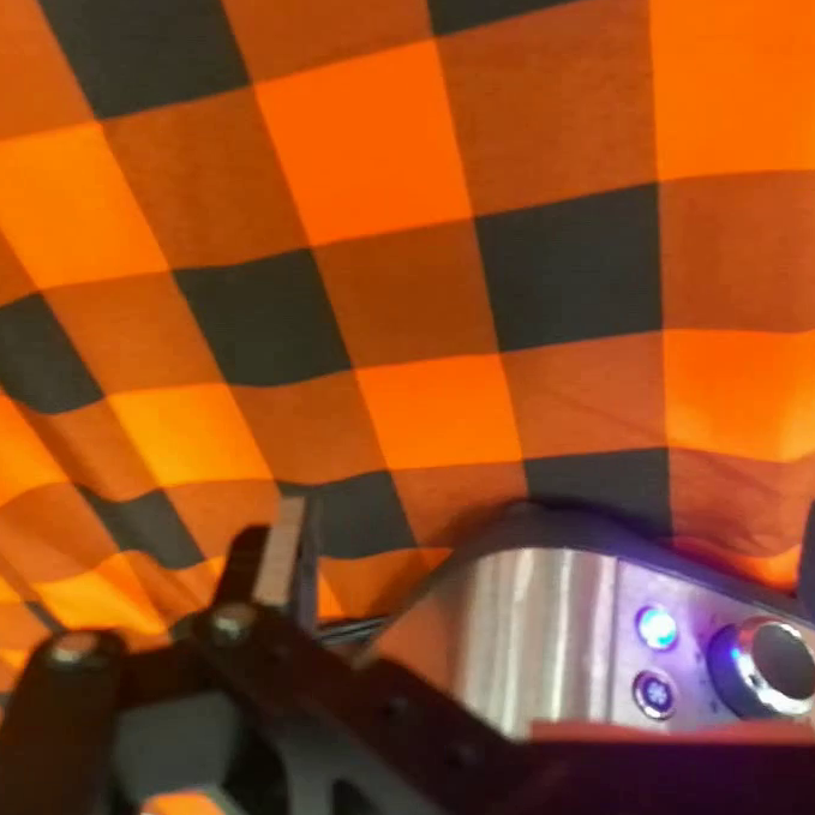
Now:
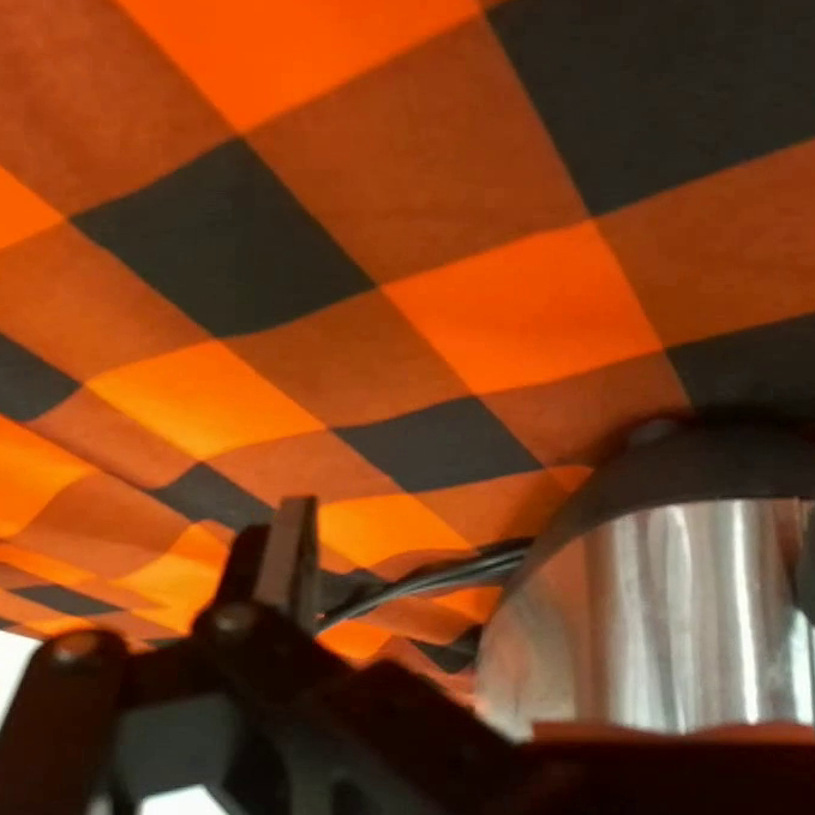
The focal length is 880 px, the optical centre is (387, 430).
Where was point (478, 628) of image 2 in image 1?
hidden
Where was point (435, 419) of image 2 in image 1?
[353, 485]
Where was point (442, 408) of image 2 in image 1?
[361, 478]
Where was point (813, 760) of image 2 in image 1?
on the gripper
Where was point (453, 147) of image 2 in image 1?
[431, 288]
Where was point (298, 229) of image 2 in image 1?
[318, 316]
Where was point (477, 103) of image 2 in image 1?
[453, 266]
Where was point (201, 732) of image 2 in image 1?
on the gripper
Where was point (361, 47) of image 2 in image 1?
[400, 218]
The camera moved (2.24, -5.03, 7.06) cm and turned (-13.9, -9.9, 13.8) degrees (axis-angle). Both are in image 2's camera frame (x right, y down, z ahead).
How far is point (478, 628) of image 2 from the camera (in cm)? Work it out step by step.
Same point in image 1: hidden, so can't triangulate
Depth by eye ≈ 33.6 cm
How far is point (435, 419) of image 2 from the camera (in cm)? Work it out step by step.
Same point in image 1: (353, 485)
Lens distortion: small
Corrected for the turn = (353, 485) rotated by (13.9, 9.9, -13.8) degrees = (494, 259)
Disparity in y = 259 − 419 = -160 px
Pixels from centre = 259 − 430 = -171 px
Depth = (focal length × move down − pixels from centre × move ahead) ÷ disparity = (880 × (-5.03) − (-171) × 7.06) ÷ (-160) = (-4426.4 − (-1207.26)) ÷ (-160) = -3219.14 ÷ (-160) = 20.1 cm
